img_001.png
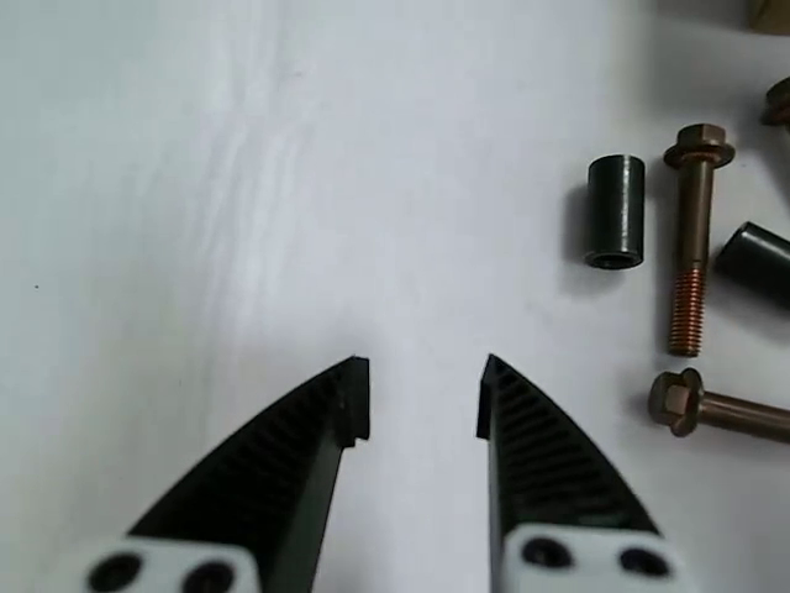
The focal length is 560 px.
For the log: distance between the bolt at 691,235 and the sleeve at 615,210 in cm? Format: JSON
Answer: {"result_cm": 2.5}
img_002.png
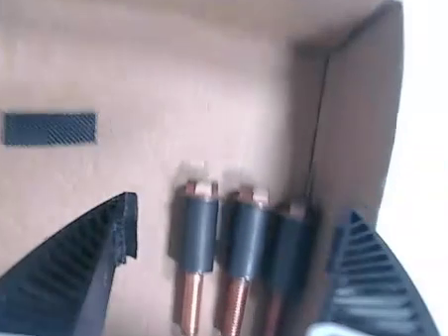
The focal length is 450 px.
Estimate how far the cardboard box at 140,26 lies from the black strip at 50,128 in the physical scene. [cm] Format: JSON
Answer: {"result_cm": 7.6}
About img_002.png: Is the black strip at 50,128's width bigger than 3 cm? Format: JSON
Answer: {"result": false}
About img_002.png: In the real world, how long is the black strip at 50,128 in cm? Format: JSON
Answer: {"result_cm": 5.1}
